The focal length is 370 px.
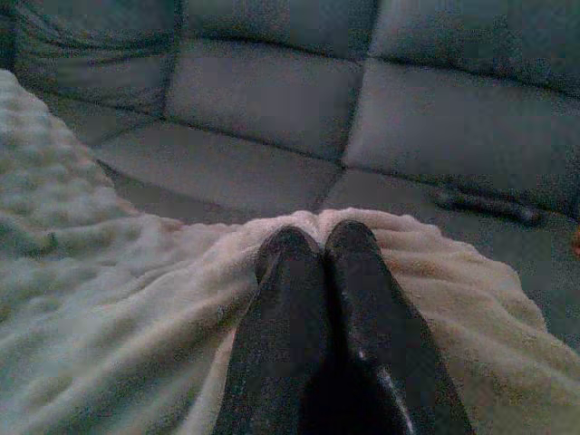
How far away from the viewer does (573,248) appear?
65.3 cm

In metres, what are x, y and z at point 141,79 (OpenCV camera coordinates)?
(-0.401, -0.362, 0.982)

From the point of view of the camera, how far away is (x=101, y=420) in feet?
0.251

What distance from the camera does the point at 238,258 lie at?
106 mm

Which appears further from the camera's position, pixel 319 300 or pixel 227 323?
pixel 227 323

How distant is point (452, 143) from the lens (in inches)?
32.30

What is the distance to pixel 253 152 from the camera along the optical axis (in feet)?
2.840

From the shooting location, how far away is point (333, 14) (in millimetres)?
835

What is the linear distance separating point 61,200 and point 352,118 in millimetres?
787

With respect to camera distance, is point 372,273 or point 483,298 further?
point 483,298

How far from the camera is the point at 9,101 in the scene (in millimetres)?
211

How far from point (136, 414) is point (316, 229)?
0.205 feet

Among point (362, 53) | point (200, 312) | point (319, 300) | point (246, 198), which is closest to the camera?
point (319, 300)

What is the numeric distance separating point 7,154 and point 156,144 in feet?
2.335

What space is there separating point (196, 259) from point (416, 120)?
80.8 cm

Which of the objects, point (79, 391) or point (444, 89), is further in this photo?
point (444, 89)

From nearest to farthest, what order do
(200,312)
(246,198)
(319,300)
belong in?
(319,300) < (200,312) < (246,198)

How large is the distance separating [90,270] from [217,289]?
63 mm

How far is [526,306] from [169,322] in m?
0.095

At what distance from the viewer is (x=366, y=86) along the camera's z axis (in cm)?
86.3

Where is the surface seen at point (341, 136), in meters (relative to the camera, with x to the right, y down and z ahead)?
(0.122, -0.188, 0.889)

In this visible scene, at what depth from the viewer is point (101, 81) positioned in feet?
3.237

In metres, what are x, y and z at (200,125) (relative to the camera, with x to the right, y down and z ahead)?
(-0.234, -0.230, 0.954)
